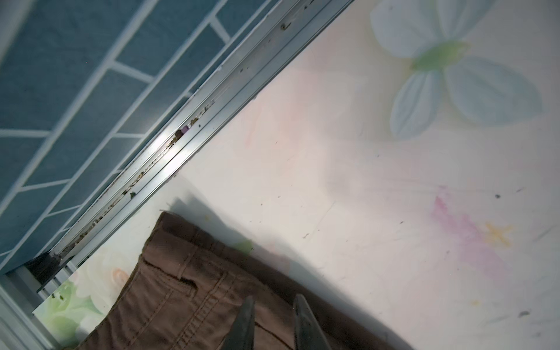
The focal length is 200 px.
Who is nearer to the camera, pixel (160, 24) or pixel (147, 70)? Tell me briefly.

For pixel (160, 24) versus pixel (147, 70), closer to the camera is pixel (160, 24).

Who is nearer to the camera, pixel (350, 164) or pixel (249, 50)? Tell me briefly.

For pixel (350, 164) versus pixel (249, 50), closer to the camera is pixel (350, 164).

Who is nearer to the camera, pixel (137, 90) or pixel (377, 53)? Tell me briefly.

For pixel (137, 90) versus pixel (377, 53), closer to the camera is pixel (377, 53).

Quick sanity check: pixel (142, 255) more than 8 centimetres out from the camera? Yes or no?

yes

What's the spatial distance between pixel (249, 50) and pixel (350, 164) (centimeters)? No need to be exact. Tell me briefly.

The estimated distance from pixel (350, 164) to pixel (249, 50) is 14 centimetres.

